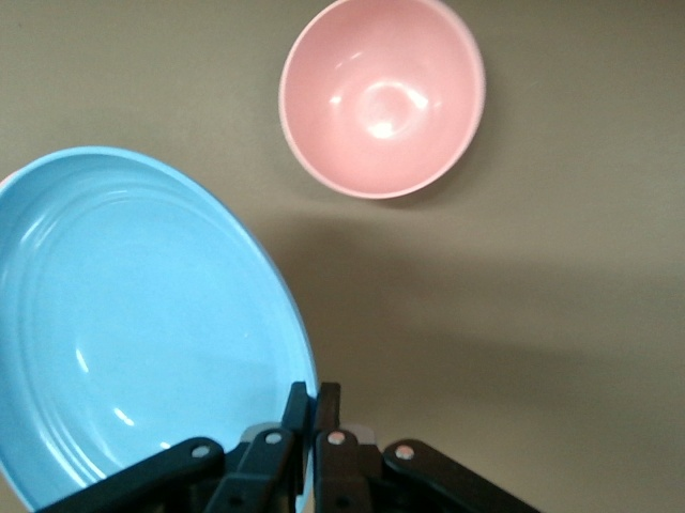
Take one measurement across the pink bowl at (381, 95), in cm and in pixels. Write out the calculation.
Actual size ≈ 13.5 cm
Opposite edges: (279, 99), (484, 99)
Size in pixels = 484 - 279 = 205 px
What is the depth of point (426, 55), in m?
0.295
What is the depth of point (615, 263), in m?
0.312
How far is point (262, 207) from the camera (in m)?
0.355
